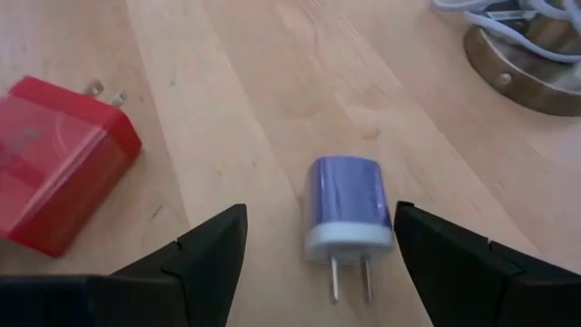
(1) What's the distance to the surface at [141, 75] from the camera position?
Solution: I'd say 15.9 centimetres.
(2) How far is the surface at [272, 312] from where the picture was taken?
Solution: 10.7 centimetres, roughly.
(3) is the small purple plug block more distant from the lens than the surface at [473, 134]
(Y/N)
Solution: N
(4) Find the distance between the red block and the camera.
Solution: About 9.8 centimetres from the camera.
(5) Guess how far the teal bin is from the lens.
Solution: I don't see a teal bin.
